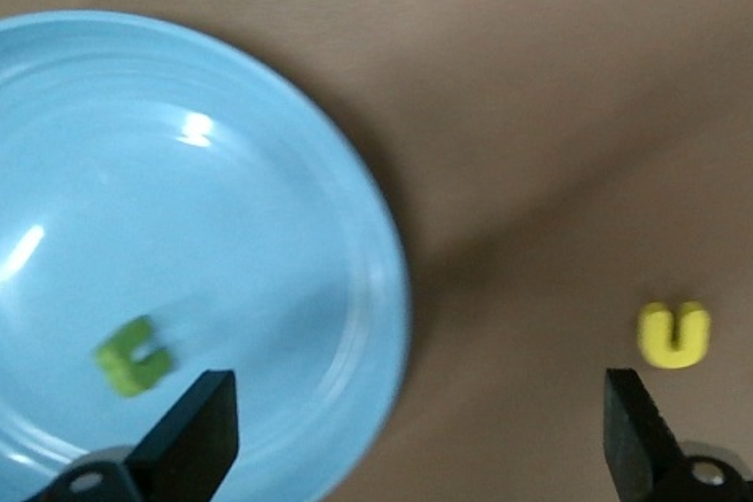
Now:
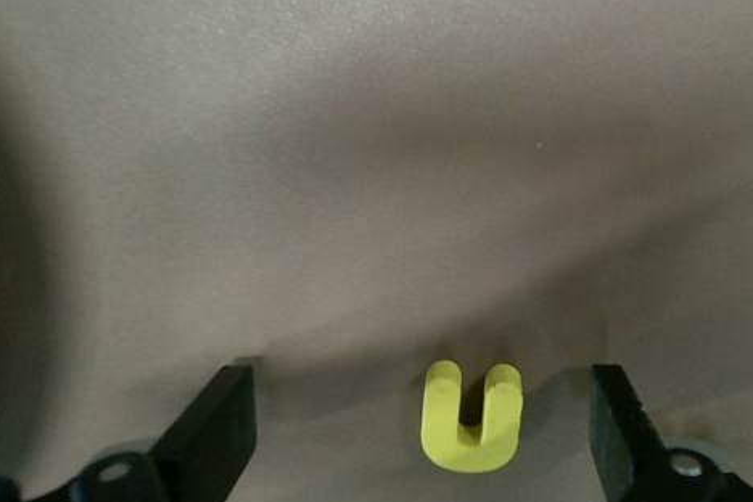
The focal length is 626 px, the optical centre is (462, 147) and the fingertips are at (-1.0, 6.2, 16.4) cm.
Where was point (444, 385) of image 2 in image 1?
[660, 316]
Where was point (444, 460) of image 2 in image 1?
[661, 362]
